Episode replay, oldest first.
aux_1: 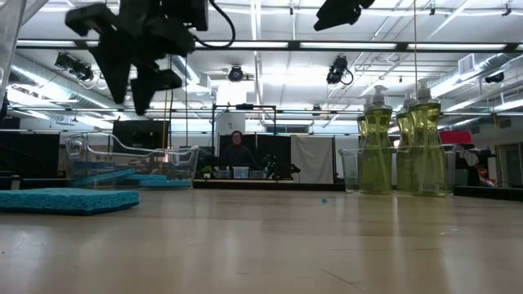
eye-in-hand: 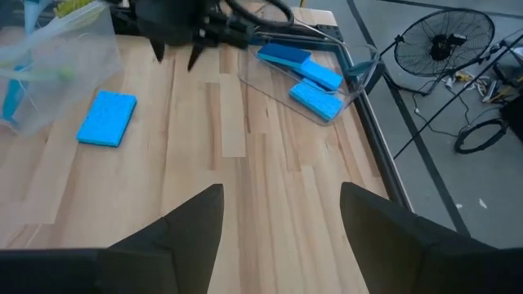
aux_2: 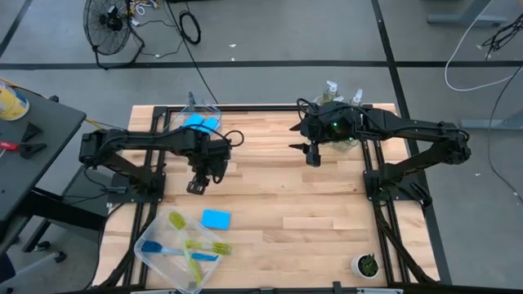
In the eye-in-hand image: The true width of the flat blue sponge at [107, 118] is 2.8 inches.
